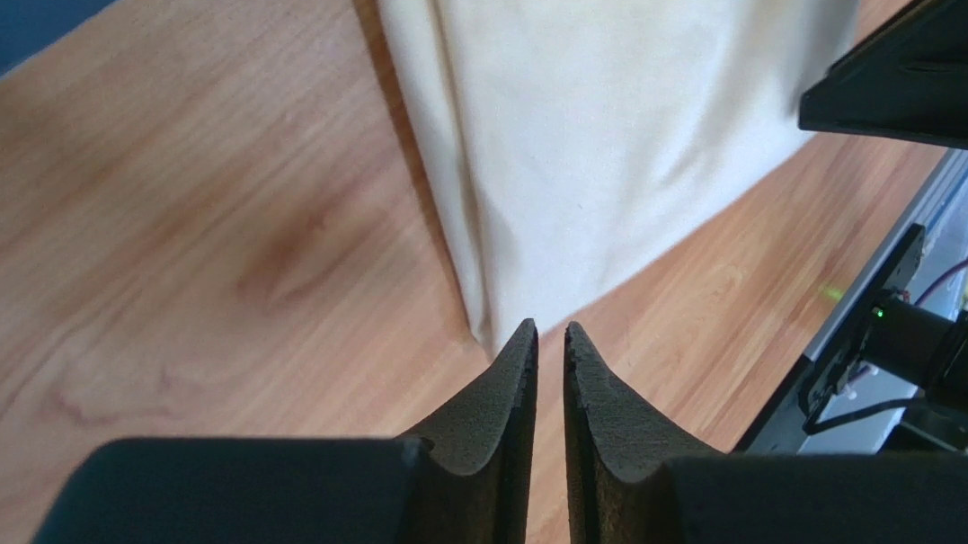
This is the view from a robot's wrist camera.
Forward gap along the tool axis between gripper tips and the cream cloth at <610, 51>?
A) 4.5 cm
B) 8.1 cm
B)
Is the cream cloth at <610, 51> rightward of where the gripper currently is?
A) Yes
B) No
A)
